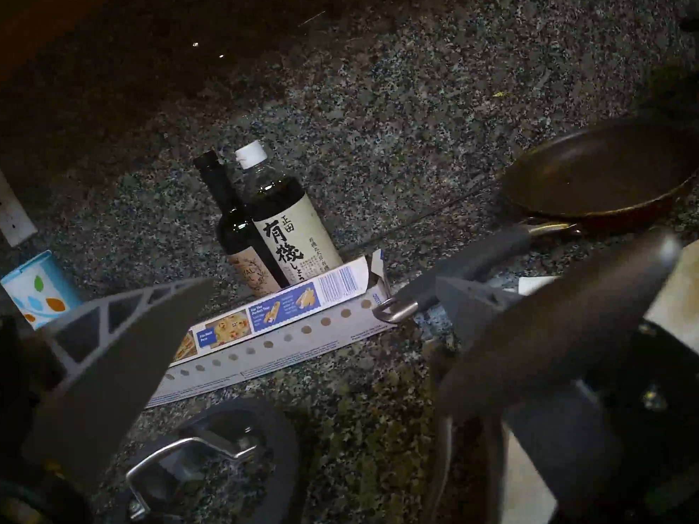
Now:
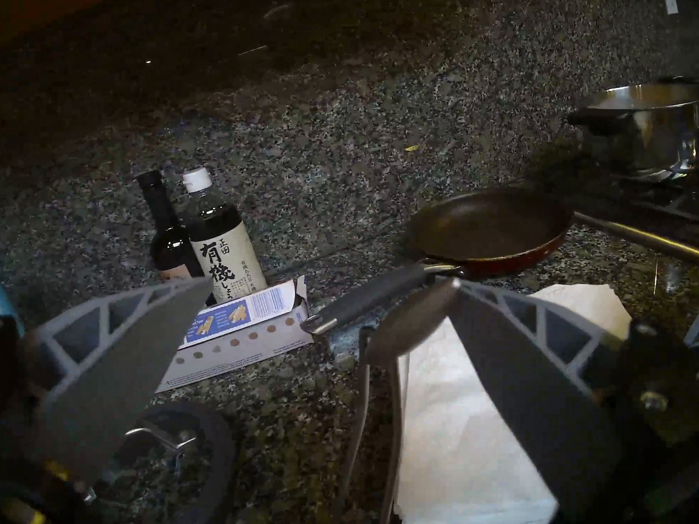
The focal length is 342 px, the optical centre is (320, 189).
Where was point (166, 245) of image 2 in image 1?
[232, 228]
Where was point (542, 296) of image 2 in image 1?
[686, 255]
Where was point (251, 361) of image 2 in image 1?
[327, 348]
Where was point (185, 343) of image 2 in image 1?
[252, 333]
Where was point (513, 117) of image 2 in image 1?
[616, 35]
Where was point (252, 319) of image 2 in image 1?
[322, 304]
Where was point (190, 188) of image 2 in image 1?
[244, 165]
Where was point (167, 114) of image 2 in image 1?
[216, 90]
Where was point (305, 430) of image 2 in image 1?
[387, 436]
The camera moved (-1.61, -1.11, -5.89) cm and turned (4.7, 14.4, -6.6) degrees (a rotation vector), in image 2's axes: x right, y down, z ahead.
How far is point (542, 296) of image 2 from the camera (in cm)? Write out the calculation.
Match in image 1: (686, 255)
Lens distortion: too large to triangulate
Estimated depth ≈ 26.2 cm
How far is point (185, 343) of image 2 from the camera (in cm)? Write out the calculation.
Match in image 1: (252, 333)
Lens distortion: too large to triangulate
Estimated depth ≈ 32.7 cm
